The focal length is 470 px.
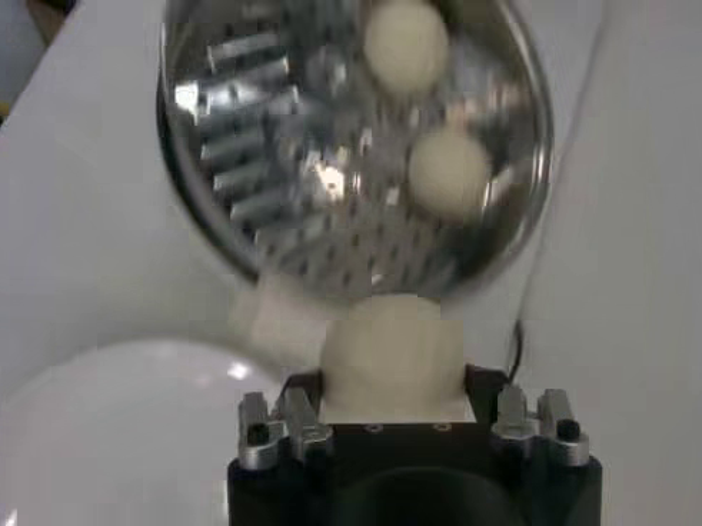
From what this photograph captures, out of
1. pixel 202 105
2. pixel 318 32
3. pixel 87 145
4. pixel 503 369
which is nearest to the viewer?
pixel 202 105

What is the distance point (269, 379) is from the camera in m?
0.469

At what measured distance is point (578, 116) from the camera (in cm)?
67.7

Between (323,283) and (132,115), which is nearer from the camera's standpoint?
(323,283)

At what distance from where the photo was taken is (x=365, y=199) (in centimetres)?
38.8

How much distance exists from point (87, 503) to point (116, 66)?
40.1 cm

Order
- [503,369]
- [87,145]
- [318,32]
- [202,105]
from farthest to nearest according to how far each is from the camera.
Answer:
[503,369], [87,145], [318,32], [202,105]

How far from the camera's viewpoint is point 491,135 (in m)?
0.402

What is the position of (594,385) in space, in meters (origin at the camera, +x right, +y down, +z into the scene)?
(0.259, 0.130, 0.484)

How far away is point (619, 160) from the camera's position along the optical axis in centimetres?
59.3

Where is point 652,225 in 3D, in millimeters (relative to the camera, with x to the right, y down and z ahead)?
(338, -42, 508)

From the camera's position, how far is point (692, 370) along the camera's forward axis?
0.404m

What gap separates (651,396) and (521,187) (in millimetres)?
242

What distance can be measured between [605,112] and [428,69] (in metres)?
0.408

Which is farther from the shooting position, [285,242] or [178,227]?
[178,227]

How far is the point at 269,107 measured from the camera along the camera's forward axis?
1.191ft

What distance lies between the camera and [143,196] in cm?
46.1

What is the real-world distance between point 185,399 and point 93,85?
308mm

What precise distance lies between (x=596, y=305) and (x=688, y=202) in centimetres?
14.4

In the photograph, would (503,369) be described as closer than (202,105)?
No

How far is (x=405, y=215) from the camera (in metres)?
0.401

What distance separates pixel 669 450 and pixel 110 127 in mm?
588

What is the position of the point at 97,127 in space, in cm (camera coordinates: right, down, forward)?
(-23.7, -12.6, 45.4)
